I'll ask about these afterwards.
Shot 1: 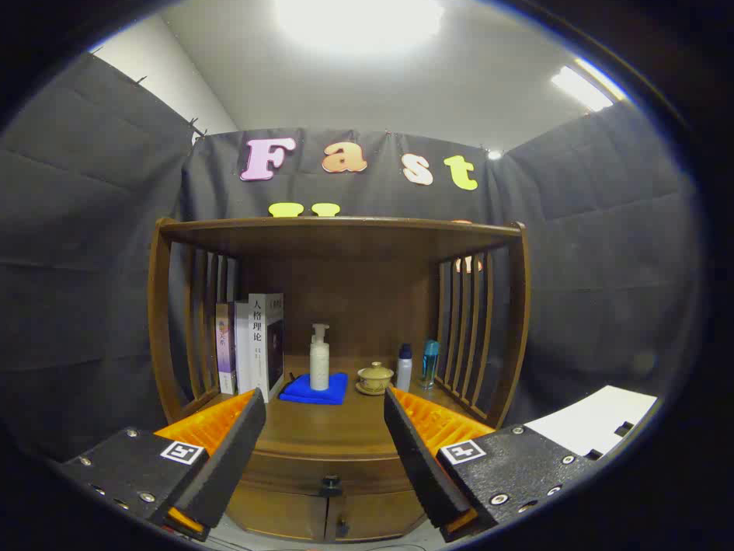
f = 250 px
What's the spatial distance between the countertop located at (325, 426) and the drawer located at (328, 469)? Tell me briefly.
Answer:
~11 cm
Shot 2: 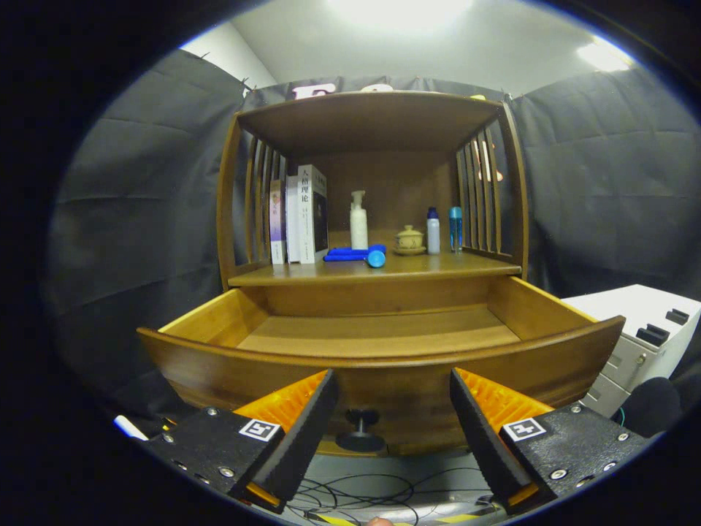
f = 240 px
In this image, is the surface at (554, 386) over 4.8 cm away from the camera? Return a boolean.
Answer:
true
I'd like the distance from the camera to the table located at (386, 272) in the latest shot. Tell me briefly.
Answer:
About 39 cm from the camera.
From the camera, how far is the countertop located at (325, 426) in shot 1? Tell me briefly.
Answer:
Its depth is about 38 cm.
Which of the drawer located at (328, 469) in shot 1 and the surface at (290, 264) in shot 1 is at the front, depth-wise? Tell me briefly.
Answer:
The drawer located at (328, 469) in shot 1 is closest.
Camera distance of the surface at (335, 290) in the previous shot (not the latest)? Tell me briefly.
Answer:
64 cm, roughly.
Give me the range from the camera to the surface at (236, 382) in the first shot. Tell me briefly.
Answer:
I'd say 47 cm.
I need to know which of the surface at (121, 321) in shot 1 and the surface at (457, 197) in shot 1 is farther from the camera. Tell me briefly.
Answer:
That would be the surface at (457, 197) in shot 1.
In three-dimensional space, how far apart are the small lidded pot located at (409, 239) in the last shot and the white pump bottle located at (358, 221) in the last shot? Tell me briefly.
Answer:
That's roughly 14 cm.
